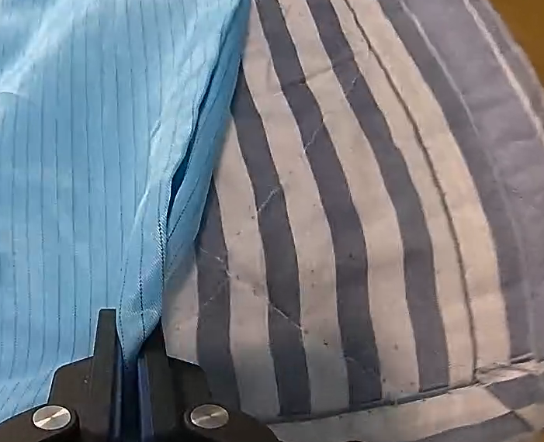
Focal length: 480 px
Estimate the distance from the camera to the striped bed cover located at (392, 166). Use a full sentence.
The striped bed cover located at (392, 166) sits about 15.4 cm away.
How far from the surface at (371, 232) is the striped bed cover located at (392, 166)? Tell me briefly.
roughly 2.4 cm
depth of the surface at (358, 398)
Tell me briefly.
I'd estimate 13.0 cm.
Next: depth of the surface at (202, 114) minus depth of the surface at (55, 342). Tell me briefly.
My estimate is 2.3 cm.
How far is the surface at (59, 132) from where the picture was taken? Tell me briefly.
15.4 cm, roughly.
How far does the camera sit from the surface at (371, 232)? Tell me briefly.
Depth: 14.6 cm.
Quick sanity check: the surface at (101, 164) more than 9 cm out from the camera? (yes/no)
Yes.
